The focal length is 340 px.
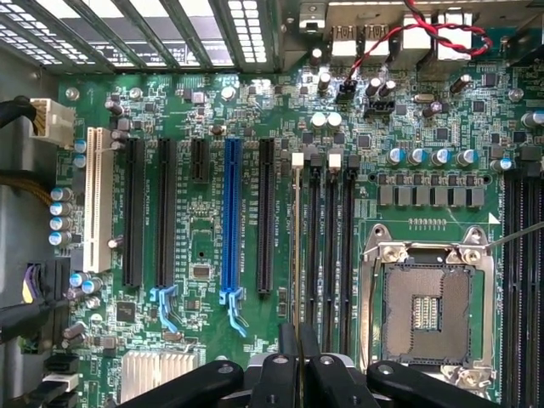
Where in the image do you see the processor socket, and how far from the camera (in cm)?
[425, 310], 19.6 cm

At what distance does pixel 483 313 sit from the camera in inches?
7.66

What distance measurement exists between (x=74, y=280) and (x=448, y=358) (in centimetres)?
22.8

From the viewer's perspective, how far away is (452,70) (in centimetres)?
18.6

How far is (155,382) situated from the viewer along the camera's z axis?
0.198 meters

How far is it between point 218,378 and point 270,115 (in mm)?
154

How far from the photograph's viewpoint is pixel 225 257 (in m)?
0.199

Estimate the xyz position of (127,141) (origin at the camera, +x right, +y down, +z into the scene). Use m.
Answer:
(-0.087, -0.040, 0.200)

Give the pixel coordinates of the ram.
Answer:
[297, 255]

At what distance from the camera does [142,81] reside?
0.210 metres

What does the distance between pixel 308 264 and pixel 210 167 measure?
8.4 centimetres

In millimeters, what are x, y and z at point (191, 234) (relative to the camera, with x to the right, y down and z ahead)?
(-49, 16, 207)

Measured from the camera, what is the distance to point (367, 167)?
20.1 cm

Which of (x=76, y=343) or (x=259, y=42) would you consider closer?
(x=259, y=42)

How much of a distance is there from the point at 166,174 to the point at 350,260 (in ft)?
0.402

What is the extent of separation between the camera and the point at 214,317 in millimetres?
205

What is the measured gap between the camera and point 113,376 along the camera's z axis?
0.209m

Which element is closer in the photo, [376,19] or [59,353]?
[376,19]
